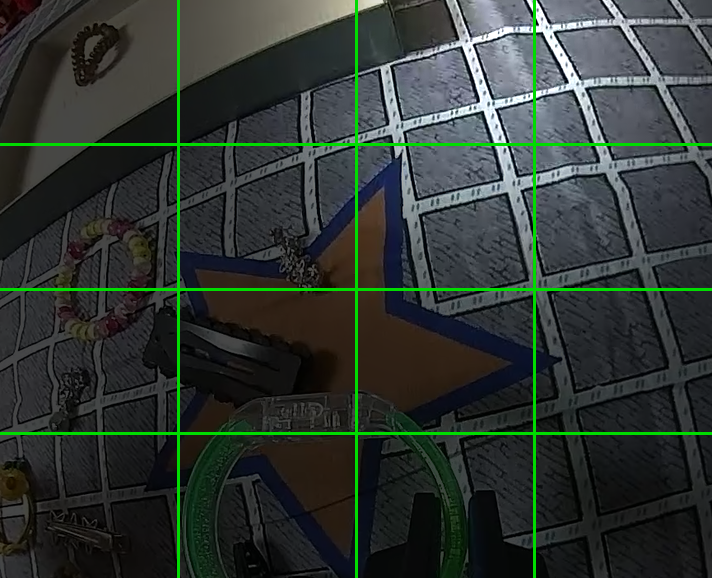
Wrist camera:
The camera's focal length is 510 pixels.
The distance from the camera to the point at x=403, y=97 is 21.3 cm.
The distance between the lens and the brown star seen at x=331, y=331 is 18.6 cm.
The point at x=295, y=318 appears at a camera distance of 19.3 cm.
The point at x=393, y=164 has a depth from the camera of 20.3 cm.
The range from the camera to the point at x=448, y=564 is 10.9 cm.
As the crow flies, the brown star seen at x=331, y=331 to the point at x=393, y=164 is 7.2 cm.
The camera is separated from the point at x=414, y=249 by 18.7 cm.
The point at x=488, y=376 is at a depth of 16.2 cm.
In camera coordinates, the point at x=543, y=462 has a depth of 14.8 cm.
